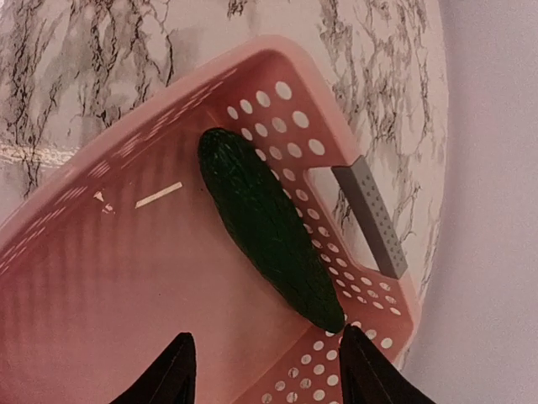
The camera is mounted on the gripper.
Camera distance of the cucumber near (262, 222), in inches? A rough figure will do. Maybe 6 inches.
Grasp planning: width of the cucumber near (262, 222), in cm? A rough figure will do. Best guess: 4 centimetres.
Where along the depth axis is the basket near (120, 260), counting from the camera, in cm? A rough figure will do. Approximately 15 centimetres.
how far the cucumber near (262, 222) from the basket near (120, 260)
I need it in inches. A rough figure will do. approx 3 inches
